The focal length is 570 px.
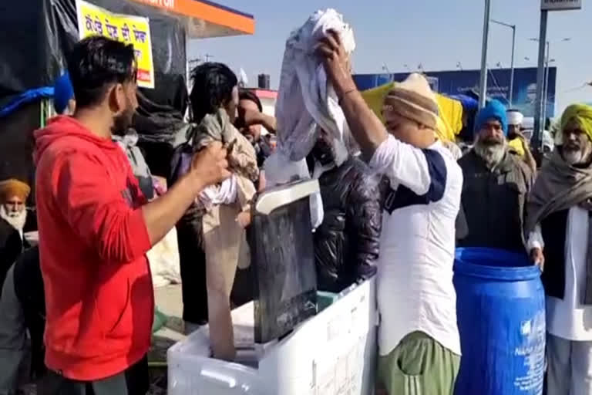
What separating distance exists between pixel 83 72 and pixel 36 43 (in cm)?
336

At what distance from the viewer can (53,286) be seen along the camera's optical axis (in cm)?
157

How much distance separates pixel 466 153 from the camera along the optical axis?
381 centimetres

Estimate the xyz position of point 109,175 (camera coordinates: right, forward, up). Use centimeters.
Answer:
(-50, 154, 6)

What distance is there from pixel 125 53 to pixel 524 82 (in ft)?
148

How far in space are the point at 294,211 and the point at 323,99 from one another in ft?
1.25

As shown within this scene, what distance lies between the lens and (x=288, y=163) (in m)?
2.10

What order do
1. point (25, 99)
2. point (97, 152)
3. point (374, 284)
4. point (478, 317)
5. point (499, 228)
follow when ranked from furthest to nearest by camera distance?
point (25, 99) → point (499, 228) → point (478, 317) → point (374, 284) → point (97, 152)

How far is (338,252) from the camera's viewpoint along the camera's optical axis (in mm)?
2203

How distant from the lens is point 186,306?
329cm

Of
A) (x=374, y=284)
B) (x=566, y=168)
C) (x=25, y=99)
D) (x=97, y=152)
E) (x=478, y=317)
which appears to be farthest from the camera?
(x=25, y=99)

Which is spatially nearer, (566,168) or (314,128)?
(314,128)

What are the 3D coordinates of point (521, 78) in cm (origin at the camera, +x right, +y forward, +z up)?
(1680, 4244, 887)

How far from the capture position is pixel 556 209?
2852 mm

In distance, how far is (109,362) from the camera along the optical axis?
5.31ft

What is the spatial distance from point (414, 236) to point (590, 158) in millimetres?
1525

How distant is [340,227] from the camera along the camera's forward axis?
221cm

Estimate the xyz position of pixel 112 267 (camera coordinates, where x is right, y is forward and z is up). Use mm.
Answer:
(-508, 1575, -193)

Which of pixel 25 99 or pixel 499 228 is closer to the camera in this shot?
pixel 499 228

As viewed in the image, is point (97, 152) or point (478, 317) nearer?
point (97, 152)

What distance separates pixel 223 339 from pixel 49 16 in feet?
12.4

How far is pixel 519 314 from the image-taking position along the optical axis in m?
2.36

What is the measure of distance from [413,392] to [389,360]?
0.13 meters
